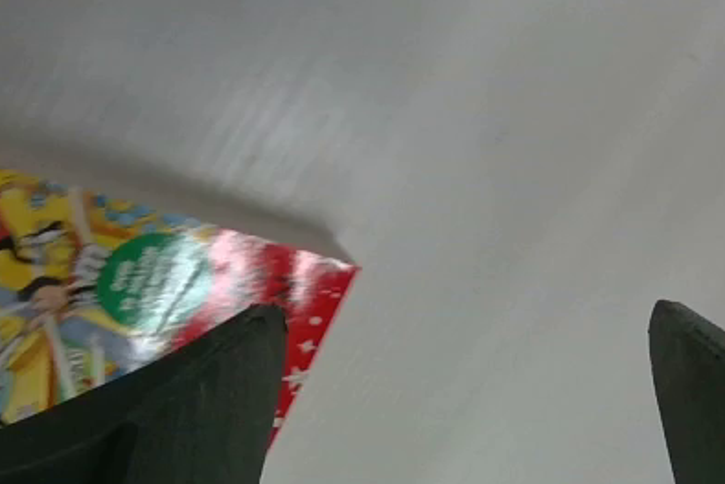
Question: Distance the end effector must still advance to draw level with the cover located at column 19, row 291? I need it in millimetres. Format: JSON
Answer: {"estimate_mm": 26}

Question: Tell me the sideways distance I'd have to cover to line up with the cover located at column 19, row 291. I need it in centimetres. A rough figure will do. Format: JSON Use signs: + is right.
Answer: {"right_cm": -12}

